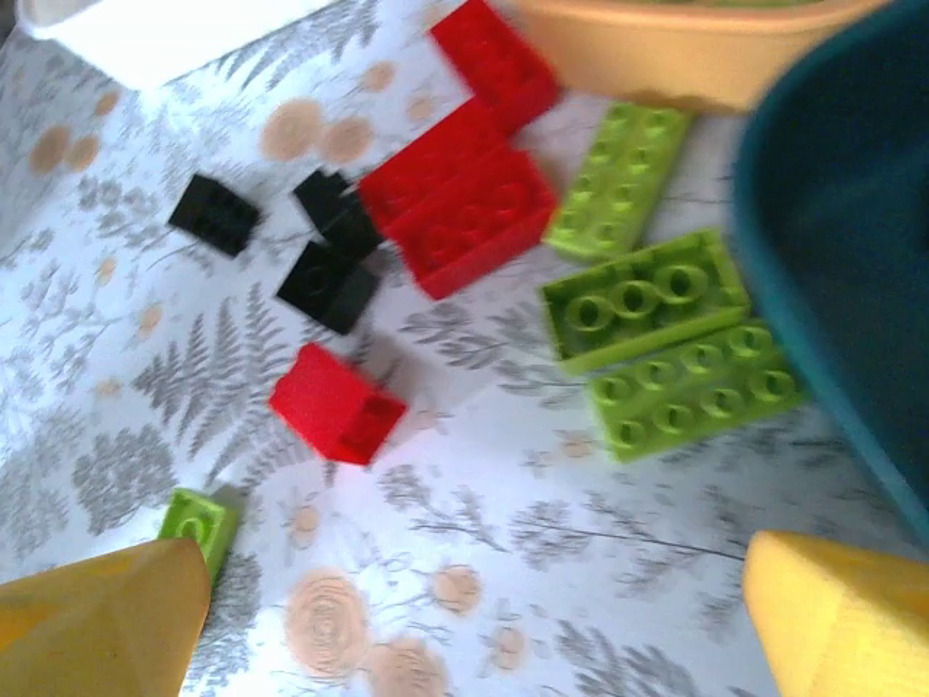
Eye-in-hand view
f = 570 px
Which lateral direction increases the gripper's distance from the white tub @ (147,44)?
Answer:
right
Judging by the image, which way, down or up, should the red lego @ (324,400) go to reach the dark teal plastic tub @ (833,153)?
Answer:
up
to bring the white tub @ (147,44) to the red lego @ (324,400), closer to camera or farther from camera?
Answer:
closer
